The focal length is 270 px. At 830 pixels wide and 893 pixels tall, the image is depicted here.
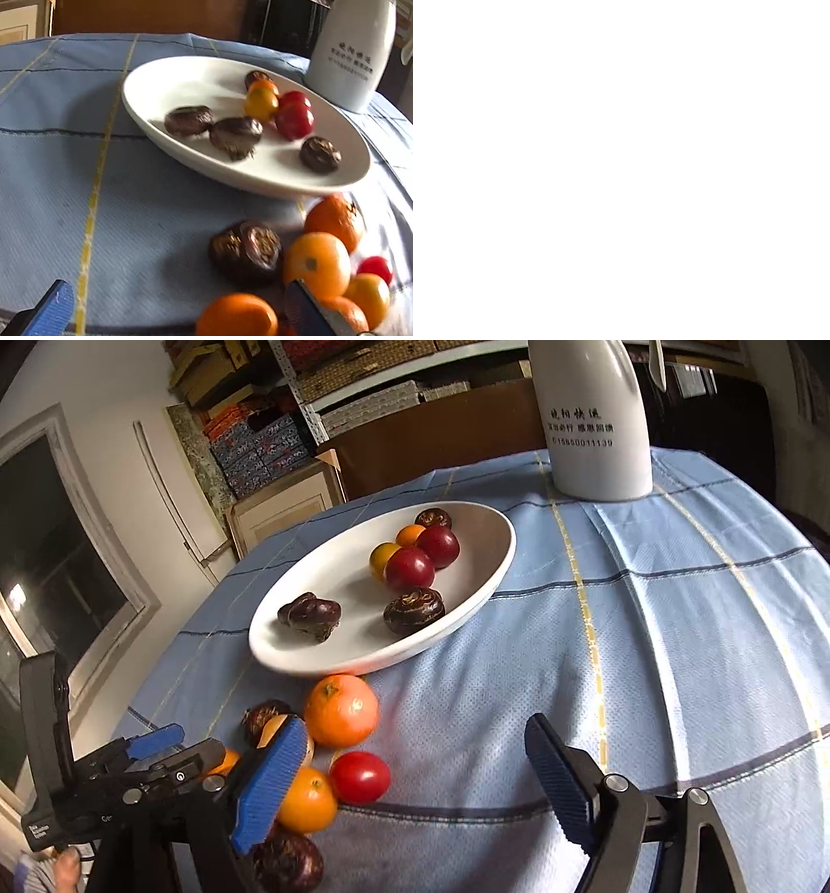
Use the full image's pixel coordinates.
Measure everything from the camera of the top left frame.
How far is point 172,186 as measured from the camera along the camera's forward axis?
196 millimetres

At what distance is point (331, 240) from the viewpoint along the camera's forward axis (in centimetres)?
14.0

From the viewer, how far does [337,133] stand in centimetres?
29.5

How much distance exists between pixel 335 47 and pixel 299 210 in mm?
353

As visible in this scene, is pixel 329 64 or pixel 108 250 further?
pixel 329 64

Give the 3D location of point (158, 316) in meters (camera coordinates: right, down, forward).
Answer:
(-0.023, 0.075, 0.122)

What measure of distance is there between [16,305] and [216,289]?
113mm

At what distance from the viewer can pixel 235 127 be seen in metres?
0.202

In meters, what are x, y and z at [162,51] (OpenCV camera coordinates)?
(-0.073, -0.210, 0.447)

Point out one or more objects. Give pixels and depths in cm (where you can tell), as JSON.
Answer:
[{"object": "white plate", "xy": [350, 179]}, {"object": "white jug", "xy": [355, 46], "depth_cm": 38.2}]

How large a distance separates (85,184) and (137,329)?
0.356 feet

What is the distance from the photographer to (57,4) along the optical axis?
83.6 centimetres

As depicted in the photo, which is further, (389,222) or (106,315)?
(389,222)

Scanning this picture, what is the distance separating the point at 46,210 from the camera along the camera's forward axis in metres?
0.155

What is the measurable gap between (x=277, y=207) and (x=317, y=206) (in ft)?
0.123

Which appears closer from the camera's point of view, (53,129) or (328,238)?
(328,238)

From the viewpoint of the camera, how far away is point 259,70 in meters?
0.347

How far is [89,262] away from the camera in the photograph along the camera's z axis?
5.36 inches
